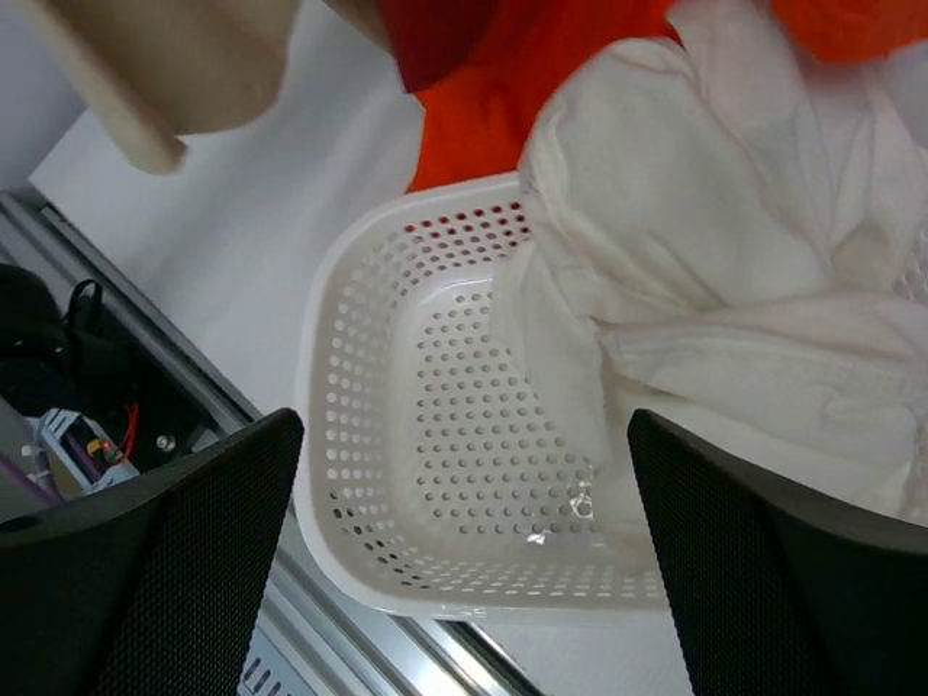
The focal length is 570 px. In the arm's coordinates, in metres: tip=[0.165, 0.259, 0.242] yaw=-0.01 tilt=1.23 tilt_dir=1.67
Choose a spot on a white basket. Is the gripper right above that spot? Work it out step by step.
White basket: pixel (437, 464)
Going straight down, the gripper lands at: (576, 487)
Offset right in the image ≈ -0.090 m
Offset up in the image ≈ 0.018 m
Image right, in the arm's axes = (cos(yaw), sin(yaw)) = (cos(-0.01), sin(-0.01)) = (1.000, -0.010)
Image up, in the arm's axes = (-sin(yaw), cos(yaw)) = (0.010, 1.000)
Move = offset right × image right + offset up × image up = -0.090 × (1.000, -0.010) + 0.018 × (0.010, 1.000) = (-0.090, 0.019) m
Goal = tip + move = (0.165, 0.259) + (-0.090, 0.019) = (0.075, 0.278) m
Length of the move = √((-0.090)² + 0.019²) = 0.092 m
Lined up (within 0.02 m)? 0.092 ≥ 0.02, so no
